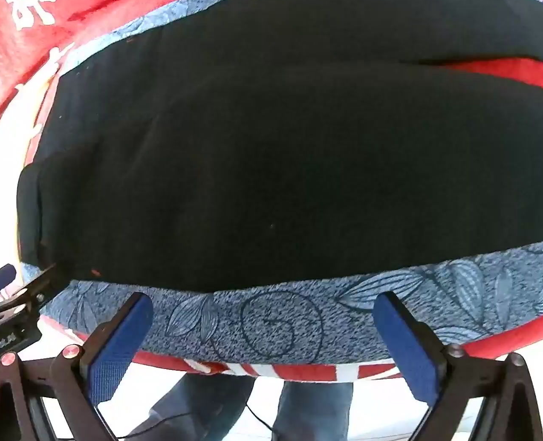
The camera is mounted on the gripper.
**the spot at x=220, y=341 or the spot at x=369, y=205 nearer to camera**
The spot at x=369, y=205

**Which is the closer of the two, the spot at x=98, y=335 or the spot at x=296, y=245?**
The spot at x=98, y=335

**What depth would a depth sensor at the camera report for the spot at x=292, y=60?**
Roughly 14.5 centimetres

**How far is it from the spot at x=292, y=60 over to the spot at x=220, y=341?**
Roughly 17.5 centimetres

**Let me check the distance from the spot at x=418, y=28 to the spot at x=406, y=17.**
Roughly 1.2 centimetres

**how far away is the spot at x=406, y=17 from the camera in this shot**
Roughly 11.7 centimetres

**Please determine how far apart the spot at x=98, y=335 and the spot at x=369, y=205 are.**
Roughly 12.2 centimetres

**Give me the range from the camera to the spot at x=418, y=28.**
Roughly 11.6 centimetres

